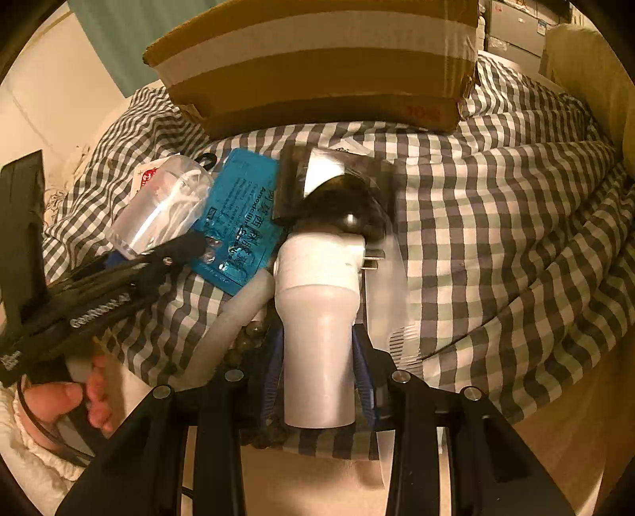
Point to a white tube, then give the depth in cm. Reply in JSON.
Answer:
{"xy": [237, 317], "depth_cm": 14.0}

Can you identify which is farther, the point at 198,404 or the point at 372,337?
the point at 372,337

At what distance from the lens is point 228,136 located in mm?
222

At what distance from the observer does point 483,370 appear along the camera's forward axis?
9.9 centimetres

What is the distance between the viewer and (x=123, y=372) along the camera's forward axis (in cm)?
15.1

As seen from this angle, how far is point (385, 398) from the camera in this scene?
2.84 inches

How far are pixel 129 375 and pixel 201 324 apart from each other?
89mm

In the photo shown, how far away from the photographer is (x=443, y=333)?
0.386 feet

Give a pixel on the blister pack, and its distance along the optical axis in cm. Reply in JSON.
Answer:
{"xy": [237, 222], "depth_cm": 16.3}

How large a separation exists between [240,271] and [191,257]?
0.036 meters

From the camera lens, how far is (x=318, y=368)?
9.8 centimetres

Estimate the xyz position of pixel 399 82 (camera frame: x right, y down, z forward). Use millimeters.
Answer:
(66, -139, 132)

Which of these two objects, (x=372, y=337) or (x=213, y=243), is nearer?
(x=372, y=337)

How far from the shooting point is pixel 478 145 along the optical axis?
0.497 ft

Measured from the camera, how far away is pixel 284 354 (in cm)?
10.8

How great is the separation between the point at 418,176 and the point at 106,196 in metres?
0.318

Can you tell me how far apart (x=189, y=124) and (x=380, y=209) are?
0.898 feet

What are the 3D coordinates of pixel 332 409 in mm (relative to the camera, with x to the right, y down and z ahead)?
(10, 57, 91)

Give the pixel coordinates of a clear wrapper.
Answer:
(389, 286)
